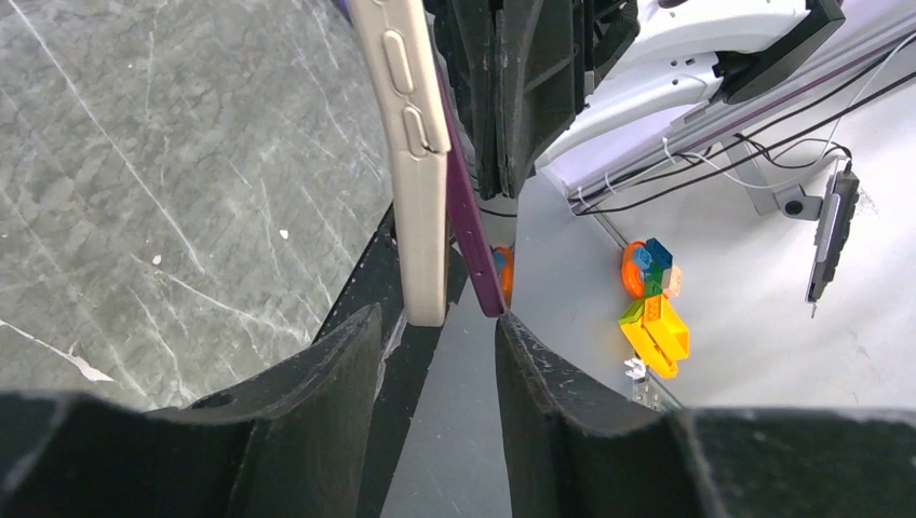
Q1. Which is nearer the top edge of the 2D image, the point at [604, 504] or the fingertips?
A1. The fingertips are closer to the top edge than the point at [604, 504].

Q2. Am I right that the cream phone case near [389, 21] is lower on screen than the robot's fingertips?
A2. No.

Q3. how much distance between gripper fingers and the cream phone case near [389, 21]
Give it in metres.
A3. The cream phone case is 0.095m away.

